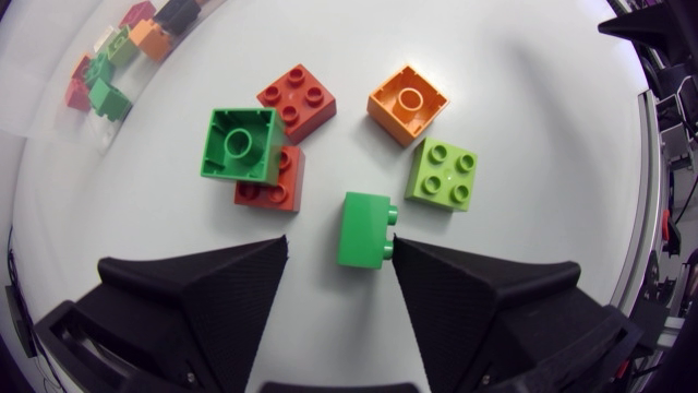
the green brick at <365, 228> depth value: 102 mm
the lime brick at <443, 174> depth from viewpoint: 117 mm
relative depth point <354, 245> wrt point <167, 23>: -27 mm
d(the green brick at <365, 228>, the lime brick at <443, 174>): 49 mm
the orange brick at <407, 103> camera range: 130 mm
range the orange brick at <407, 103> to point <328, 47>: 67 mm
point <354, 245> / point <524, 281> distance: 73 mm
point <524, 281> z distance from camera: 35 mm
